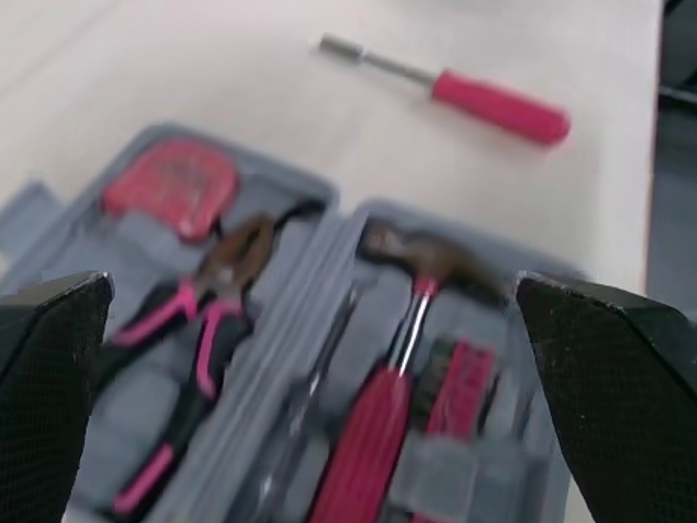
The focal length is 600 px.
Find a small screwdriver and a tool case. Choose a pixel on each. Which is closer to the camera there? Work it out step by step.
Small screwdriver: at (523, 117), depth ≈ 37.2 cm
Tool case: at (490, 487), depth ≈ 23.1 cm
Depths: 23.1 < 37.2
Closer: tool case
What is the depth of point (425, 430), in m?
0.239
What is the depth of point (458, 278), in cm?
28.5
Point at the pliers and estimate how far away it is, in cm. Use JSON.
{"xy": [207, 295], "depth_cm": 27.5}
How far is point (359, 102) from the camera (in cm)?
39.4
